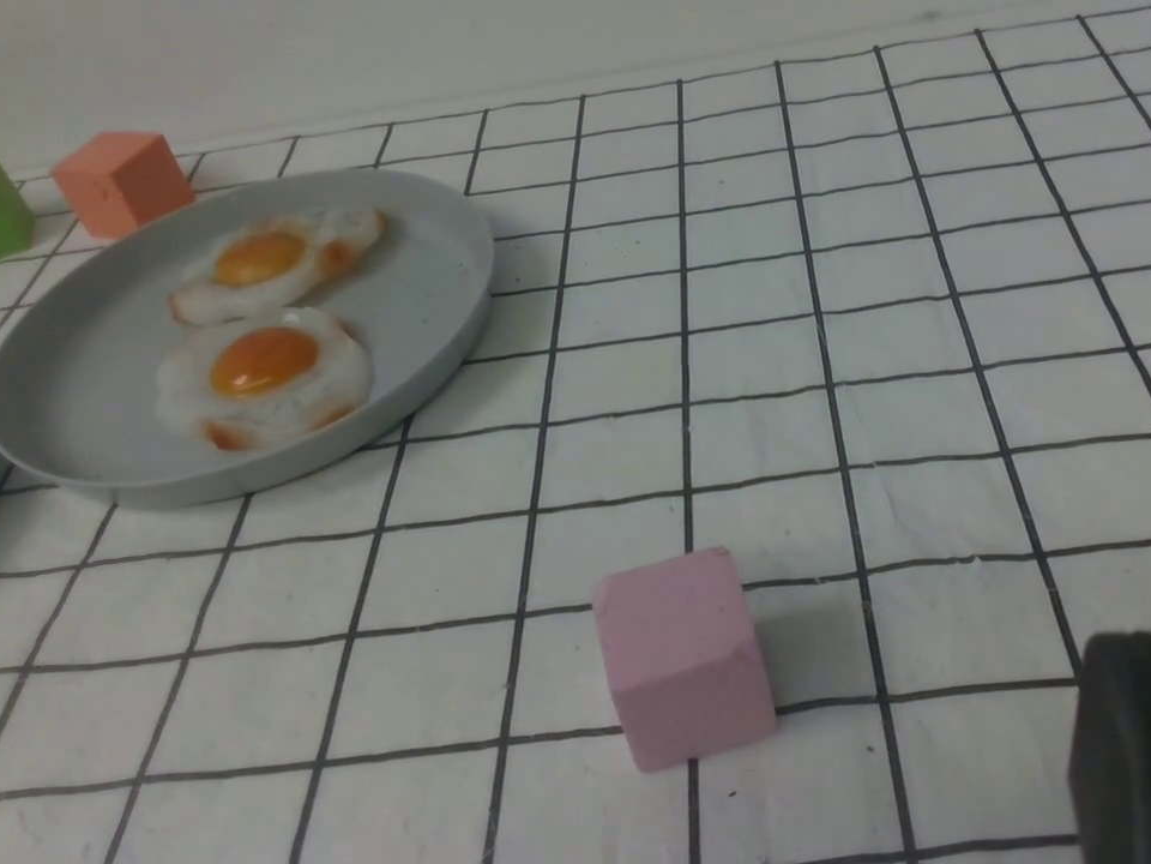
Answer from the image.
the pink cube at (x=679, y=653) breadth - 35 millimetres
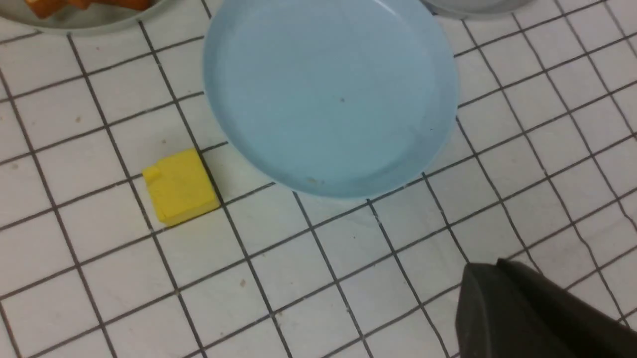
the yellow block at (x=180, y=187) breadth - 36 millimetres
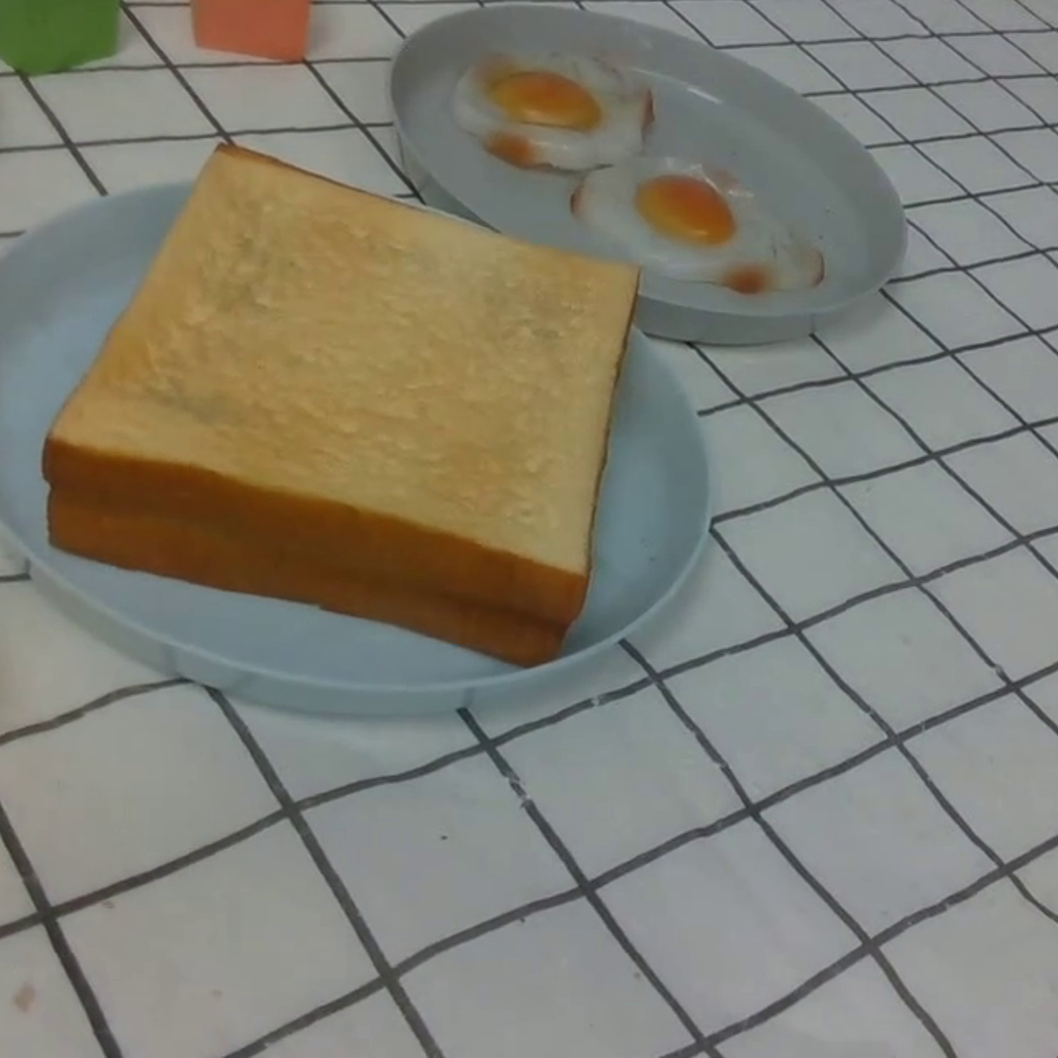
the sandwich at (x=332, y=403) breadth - 120 millimetres
